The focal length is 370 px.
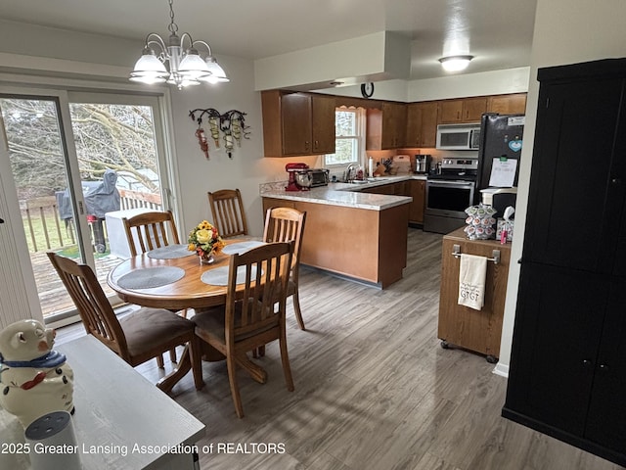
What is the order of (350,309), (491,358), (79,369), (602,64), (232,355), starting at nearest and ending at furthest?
(79,369) < (602,64) < (232,355) < (491,358) < (350,309)

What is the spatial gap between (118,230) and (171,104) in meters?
1.30

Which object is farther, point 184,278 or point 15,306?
point 15,306

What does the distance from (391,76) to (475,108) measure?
117 inches

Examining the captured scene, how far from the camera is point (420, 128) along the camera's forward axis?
6379 millimetres

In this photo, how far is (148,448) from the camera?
875 millimetres

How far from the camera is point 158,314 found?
7.60 ft

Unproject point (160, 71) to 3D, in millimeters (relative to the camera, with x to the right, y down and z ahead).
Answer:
(-787, -843, 1931)

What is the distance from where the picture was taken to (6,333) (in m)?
0.86

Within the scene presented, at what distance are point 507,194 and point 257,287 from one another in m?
1.77

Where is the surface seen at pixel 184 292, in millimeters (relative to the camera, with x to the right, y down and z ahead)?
(-693, 308, 2010)

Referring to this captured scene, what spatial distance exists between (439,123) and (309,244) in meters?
3.41

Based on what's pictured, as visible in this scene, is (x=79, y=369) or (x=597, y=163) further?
(x=597, y=163)

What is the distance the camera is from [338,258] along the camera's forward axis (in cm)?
405

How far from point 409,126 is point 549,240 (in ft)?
17.0

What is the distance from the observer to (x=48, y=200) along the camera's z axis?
308cm

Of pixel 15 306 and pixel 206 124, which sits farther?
pixel 206 124

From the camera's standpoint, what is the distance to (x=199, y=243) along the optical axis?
245 centimetres

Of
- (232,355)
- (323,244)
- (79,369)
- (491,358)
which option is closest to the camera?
(79,369)

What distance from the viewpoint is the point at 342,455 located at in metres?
1.82

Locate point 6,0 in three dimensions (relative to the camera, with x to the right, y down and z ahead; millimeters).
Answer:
(-1863, -1424, 2268)

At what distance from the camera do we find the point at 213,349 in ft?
8.43

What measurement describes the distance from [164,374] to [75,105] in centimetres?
235
